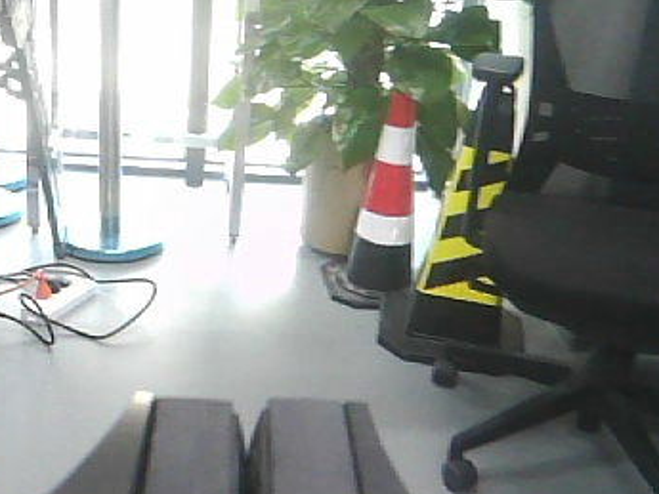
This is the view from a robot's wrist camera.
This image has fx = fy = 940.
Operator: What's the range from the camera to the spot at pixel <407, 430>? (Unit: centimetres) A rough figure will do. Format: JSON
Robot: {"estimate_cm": 177}
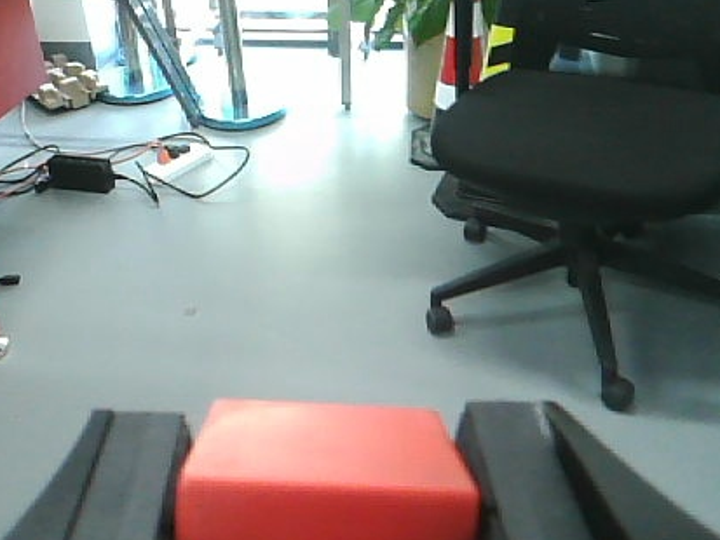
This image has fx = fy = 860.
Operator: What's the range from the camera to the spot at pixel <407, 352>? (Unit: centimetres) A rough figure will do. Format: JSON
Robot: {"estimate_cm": 168}
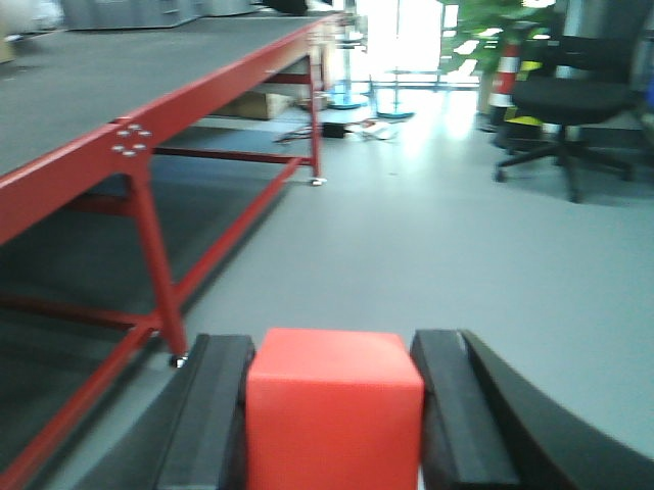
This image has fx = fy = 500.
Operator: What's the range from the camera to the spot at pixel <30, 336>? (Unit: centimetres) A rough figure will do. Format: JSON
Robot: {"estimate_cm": 166}
